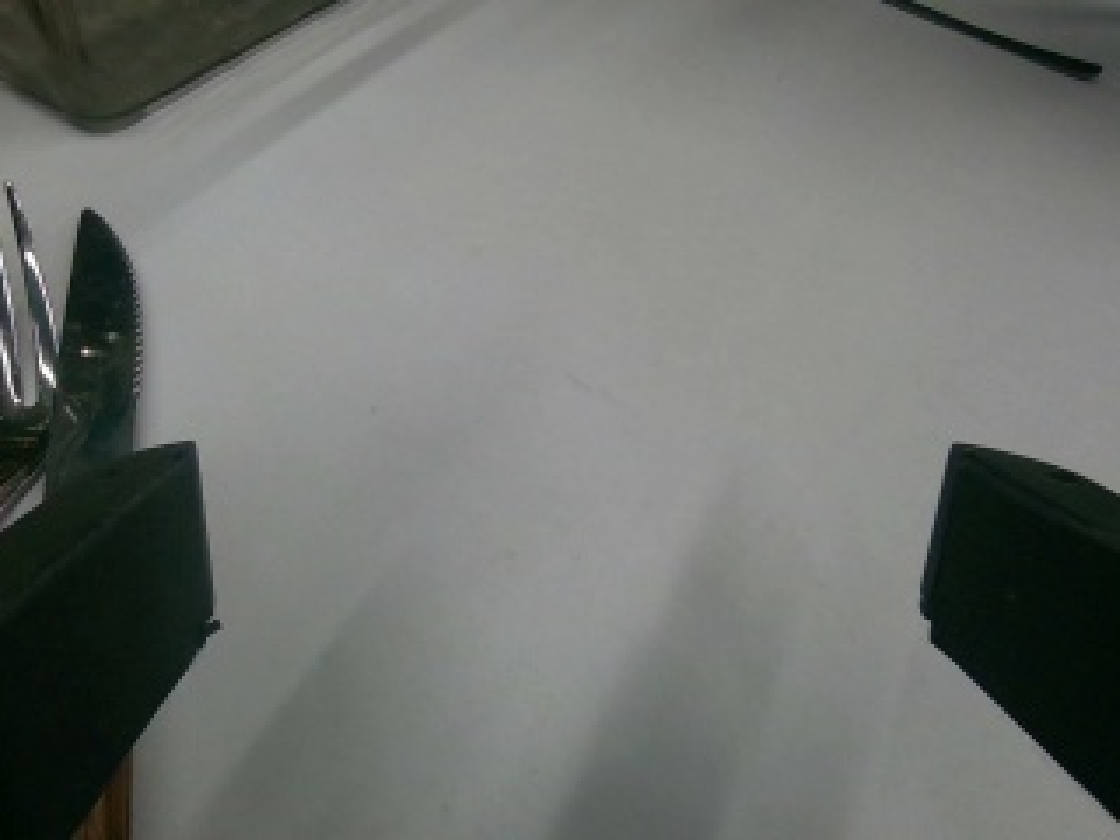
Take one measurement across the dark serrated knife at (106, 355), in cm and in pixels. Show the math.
Actual span ≈ 1.6 cm
Endpoints: (59, 350), (143, 360)
Apparent span = √((143 - 59)² + (360 - 350)²) = 85 px
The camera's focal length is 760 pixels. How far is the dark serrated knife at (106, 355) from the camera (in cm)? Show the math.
Distance = focal length · actual span / apparent span = 760 · 1.6 / 85 = 14.3 cm
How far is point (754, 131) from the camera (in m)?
0.226
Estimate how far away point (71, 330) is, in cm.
14.8
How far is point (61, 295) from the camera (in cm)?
15.7
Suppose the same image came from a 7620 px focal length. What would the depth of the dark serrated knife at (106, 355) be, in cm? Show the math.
Distance = focal length · actual span / apparent span = 7620 · 1.6 / 85 = 143.4 cm
